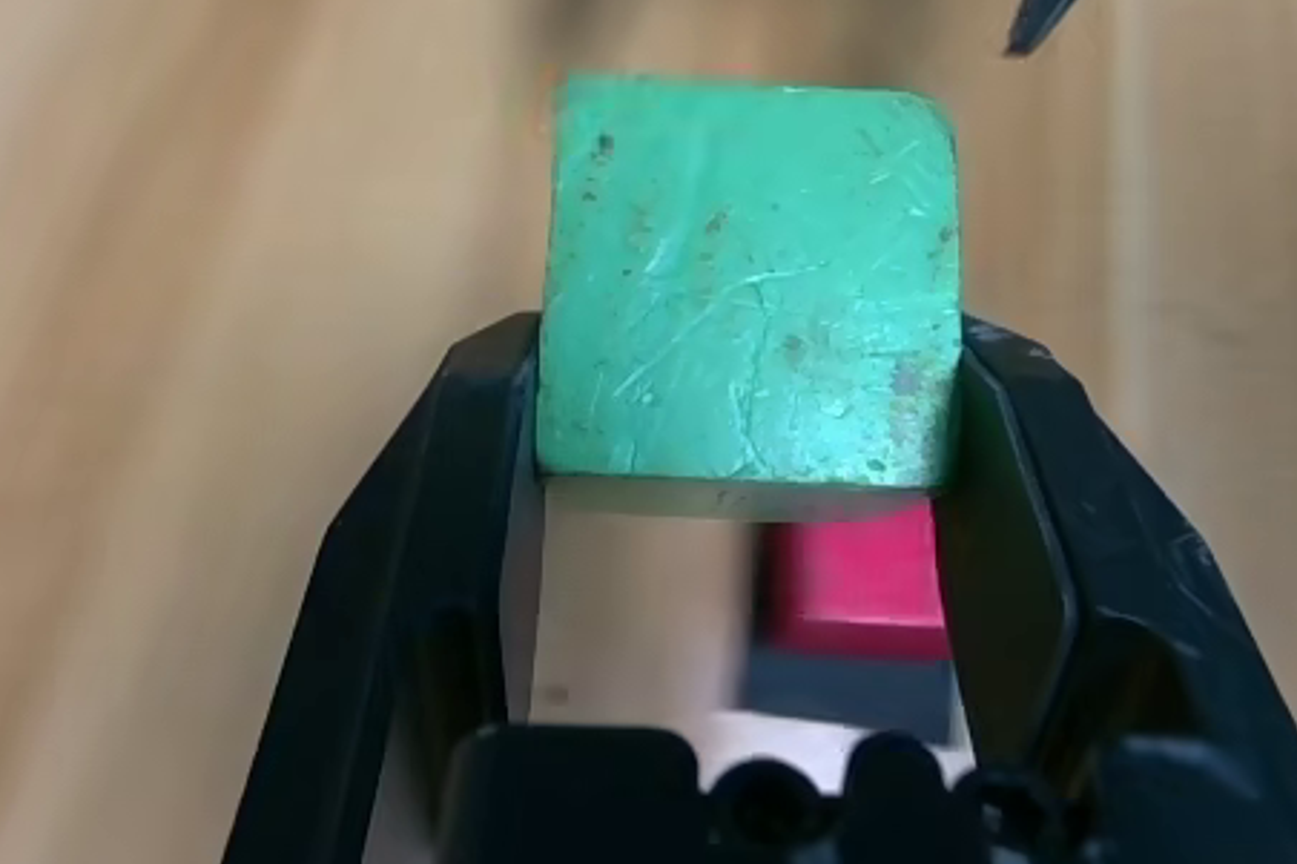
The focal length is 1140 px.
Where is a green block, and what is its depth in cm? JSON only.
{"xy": [744, 276], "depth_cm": 10.7}
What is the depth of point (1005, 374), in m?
0.102
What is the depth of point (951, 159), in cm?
11.1
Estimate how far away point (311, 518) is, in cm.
24.4
